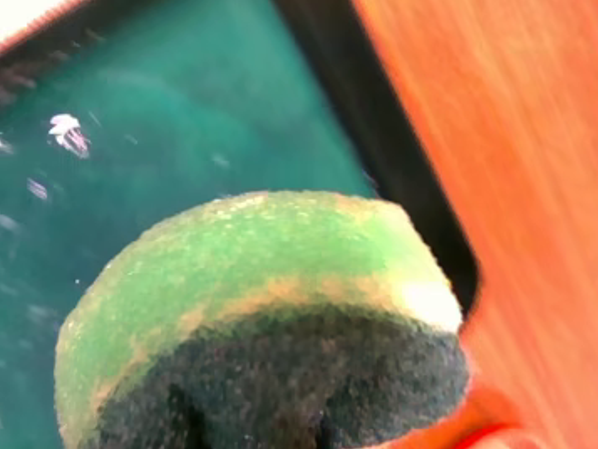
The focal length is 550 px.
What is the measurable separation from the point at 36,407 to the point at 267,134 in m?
0.14

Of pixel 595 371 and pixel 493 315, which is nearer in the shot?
pixel 493 315

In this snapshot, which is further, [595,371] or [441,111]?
[595,371]

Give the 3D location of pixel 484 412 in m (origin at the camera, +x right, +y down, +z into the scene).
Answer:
(0.105, 0.107, 0.308)

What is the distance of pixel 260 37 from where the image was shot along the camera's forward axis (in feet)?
0.73

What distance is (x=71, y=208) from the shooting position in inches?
7.80

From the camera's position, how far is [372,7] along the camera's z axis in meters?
0.25

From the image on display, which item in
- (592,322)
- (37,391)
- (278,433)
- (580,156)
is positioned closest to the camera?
(278,433)

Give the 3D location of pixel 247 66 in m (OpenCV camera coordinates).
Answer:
(-0.021, -0.064, 0.221)

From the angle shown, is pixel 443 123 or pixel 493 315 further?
pixel 493 315

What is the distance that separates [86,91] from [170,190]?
47mm

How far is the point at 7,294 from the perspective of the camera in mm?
192

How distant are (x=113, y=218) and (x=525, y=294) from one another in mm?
228

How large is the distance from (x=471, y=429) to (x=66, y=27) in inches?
11.11

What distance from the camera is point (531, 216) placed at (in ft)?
1.00

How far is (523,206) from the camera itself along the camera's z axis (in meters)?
0.30

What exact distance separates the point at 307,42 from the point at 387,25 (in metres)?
0.04

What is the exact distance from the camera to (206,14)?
0.696 ft

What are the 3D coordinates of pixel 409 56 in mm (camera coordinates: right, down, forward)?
(51, -78, 258)

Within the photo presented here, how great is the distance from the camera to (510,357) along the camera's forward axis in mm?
311

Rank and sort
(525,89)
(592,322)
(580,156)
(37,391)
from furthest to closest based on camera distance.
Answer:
(592,322)
(580,156)
(525,89)
(37,391)

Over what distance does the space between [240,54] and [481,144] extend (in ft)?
0.44

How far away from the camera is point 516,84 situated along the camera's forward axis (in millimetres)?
288
